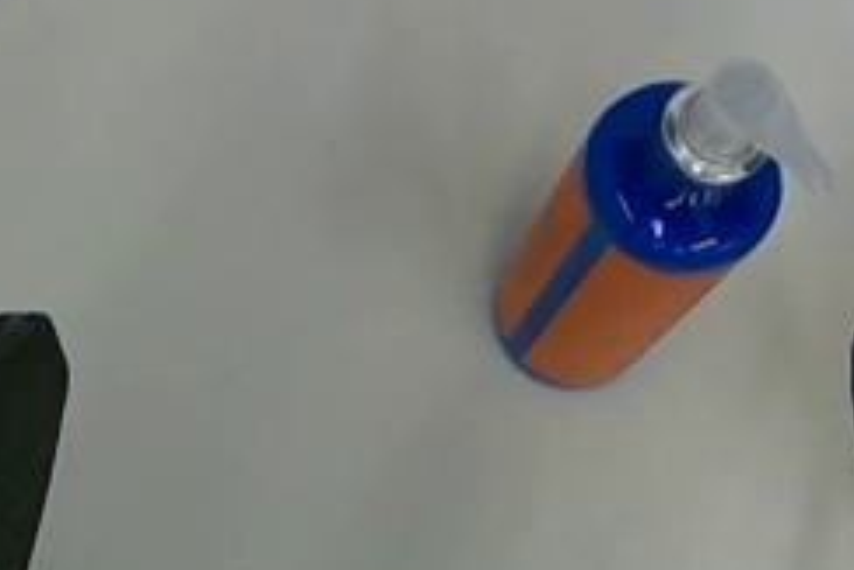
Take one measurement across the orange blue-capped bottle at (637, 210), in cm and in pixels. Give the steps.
True size ≈ 5.2 cm
Edge pixels: (582, 150), (709, 290)
Size in pixels = sqrt((709 - 582)^2 + (290 - 150)^2) = 189 px
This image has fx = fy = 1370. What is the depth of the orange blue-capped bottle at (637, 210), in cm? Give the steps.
Distance = focal length * true size / size in pixels = 1370 * 5.2 / 189 = 37.7 cm
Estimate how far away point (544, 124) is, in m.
0.522
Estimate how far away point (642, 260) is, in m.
0.364
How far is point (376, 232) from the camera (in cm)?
49.4
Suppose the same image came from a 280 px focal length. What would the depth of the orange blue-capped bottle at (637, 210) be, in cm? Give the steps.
Distance = focal length * true size / size in pixels = 280 * 5.2 / 189 = 7.7 cm
